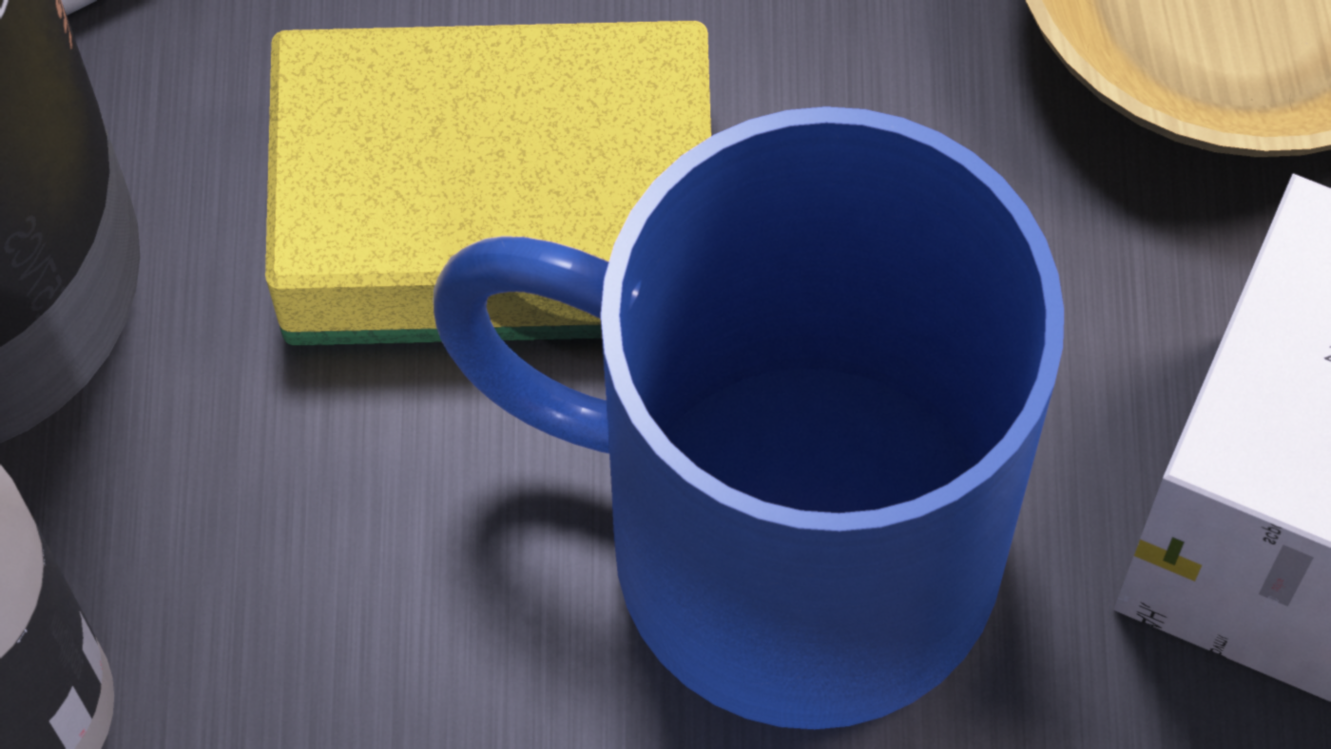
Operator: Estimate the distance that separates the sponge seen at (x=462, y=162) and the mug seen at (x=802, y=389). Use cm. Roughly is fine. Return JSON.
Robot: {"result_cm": 8}
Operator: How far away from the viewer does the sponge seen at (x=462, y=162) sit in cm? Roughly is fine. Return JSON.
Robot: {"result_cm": 66}
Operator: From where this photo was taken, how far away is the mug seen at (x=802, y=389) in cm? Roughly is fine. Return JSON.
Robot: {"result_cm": 67}
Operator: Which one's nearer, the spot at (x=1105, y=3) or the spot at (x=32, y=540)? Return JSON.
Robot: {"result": "spot at (x=32, y=540)"}
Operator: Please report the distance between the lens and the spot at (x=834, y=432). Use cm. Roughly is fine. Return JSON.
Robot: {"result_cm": 67}
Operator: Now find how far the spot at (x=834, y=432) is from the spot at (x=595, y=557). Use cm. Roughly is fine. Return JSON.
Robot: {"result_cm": 5}
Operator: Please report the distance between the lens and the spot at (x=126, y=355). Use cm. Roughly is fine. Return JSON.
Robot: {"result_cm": 68}
